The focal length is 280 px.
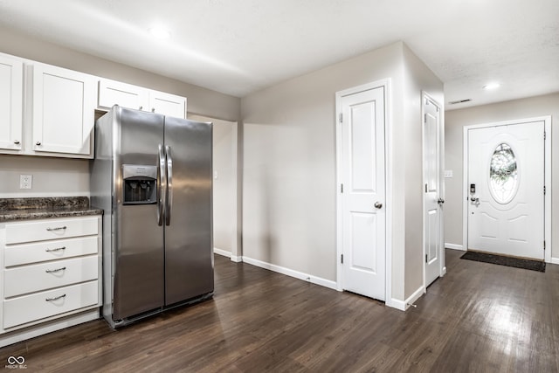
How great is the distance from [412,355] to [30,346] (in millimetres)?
2703

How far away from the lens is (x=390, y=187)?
2.67 m

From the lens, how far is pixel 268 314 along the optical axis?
2.52 metres

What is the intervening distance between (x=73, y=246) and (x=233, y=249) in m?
2.35

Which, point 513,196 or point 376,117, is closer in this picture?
point 376,117

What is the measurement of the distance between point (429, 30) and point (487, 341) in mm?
2532

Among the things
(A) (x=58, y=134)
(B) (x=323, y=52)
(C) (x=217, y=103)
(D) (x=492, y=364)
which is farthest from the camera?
(C) (x=217, y=103)

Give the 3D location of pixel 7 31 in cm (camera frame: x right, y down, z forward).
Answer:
(-231, -132, 239)

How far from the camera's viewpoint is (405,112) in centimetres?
265

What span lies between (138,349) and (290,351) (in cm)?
107

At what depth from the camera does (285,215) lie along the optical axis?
145 inches

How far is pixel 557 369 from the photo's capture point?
5.74 ft

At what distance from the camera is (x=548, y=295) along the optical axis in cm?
293

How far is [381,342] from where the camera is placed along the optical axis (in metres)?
2.08

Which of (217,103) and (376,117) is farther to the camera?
(217,103)

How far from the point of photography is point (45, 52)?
259cm

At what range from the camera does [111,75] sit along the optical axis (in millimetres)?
3000

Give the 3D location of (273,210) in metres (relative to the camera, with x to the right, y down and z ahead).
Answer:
(-0.08, 0.32, 3.83)

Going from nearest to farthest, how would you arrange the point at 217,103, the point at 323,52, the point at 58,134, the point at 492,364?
the point at 492,364 → the point at 58,134 → the point at 323,52 → the point at 217,103

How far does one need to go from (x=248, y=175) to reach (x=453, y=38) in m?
2.87

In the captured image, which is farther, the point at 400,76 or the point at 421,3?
the point at 400,76

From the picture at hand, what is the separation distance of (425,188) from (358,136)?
951mm

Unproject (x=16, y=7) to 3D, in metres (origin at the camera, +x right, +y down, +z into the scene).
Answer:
(-1.96, -1.33, 2.10)
